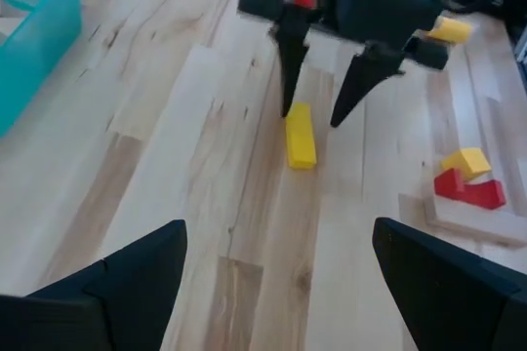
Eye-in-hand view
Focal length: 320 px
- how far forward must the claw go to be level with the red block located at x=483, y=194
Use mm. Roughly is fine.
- 221 mm
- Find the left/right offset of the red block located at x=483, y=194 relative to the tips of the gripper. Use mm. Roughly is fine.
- right by 244 mm
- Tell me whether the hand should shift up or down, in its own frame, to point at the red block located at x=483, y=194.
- down
